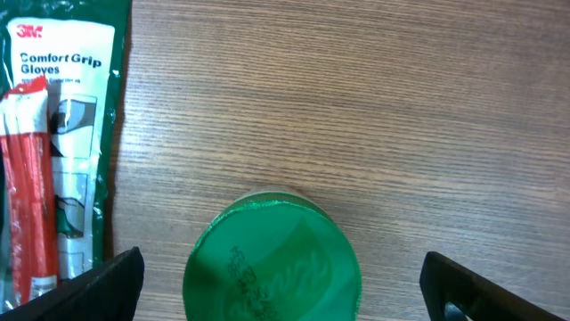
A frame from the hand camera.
Counting only the direction the gripper points, the long red snack packet is ahead of the jaw tips by 8.3 centimeters.
Looking through the wrist camera, the vertical separation between the gripper's forward line and the long red snack packet is 1.6 centimeters up.
Laterally, the long red snack packet lies away from the gripper tips by 14.9 centimeters to the left.
Relative to where the gripper currently aims, the green tin at pixel (x=273, y=270) lies 0.3 centimeters to the left and 0.3 centimeters down.
